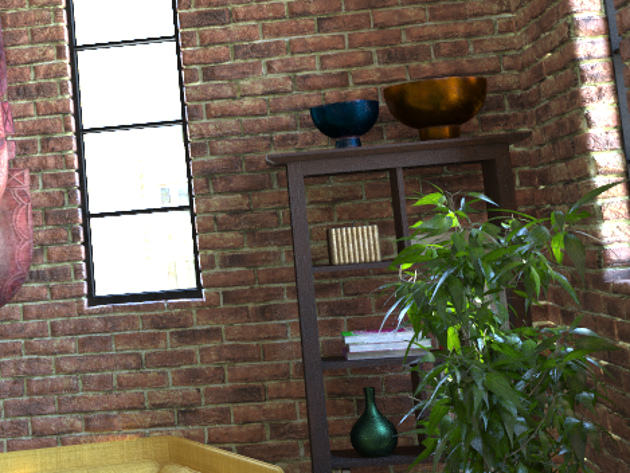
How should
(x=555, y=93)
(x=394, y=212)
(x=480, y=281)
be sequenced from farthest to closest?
(x=394, y=212) > (x=555, y=93) > (x=480, y=281)

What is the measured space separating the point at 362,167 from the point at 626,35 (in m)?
1.01

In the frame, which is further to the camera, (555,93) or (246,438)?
(246,438)

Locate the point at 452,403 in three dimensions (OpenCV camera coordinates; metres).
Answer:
(0.31, 0.39, 2.95)

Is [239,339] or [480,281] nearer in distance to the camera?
[480,281]

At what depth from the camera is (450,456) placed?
3102mm

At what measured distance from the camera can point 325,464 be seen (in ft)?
12.6

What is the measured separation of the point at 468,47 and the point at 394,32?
10.0 inches

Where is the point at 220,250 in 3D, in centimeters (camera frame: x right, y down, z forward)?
(-32, 5, 417)

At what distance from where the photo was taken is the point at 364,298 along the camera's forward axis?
4.18 m

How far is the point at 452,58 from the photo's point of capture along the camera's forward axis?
421 centimetres

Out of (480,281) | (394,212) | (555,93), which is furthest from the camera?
(394,212)

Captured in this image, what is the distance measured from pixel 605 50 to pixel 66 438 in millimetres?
2165

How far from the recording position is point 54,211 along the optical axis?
413 centimetres

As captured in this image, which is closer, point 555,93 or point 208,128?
point 555,93

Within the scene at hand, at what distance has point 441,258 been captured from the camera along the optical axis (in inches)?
115

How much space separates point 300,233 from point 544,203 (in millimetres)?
828

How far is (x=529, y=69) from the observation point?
4.05 meters

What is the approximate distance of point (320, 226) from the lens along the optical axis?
164 inches

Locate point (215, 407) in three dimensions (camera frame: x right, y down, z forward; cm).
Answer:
(-34, 59, 416)

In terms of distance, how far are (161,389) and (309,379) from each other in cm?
61

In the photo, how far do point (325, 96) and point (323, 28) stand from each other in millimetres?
237

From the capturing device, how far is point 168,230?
4.28 metres
